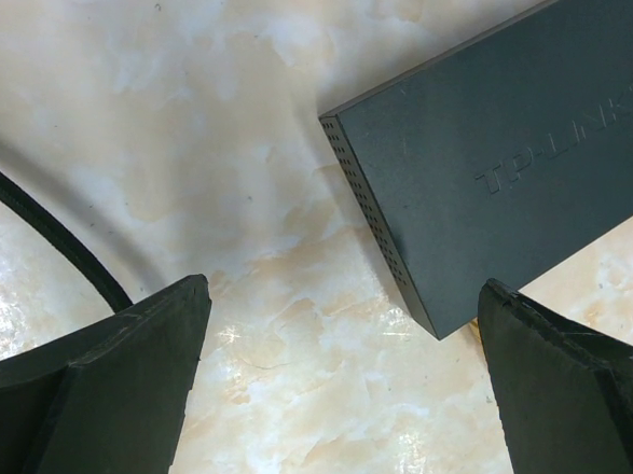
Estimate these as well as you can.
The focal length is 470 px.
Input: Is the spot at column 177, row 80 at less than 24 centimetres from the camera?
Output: Yes
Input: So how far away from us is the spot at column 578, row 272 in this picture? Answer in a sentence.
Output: From where the picture was taken, the spot at column 578, row 272 is about 22.9 centimetres away.
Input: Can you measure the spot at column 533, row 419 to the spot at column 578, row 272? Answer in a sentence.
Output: The spot at column 533, row 419 and the spot at column 578, row 272 sit about 15.3 centimetres from each other.
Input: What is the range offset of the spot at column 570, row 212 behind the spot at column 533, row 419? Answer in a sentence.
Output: Behind the spot at column 533, row 419, at a greater camera distance, sits the spot at column 570, row 212, by 8.5 centimetres.
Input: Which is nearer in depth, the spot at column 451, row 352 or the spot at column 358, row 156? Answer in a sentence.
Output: From the camera's viewpoint, the closer of the spot at column 451, row 352 and the spot at column 358, row 156 is the spot at column 358, row 156.
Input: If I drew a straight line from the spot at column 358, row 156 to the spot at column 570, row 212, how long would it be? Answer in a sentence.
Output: Taking depth into account, the spot at column 358, row 156 and the spot at column 570, row 212 are 9.7 centimetres apart.
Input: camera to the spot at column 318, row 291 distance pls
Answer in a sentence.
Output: The camera sees the spot at column 318, row 291 at a depth of 19.6 centimetres.
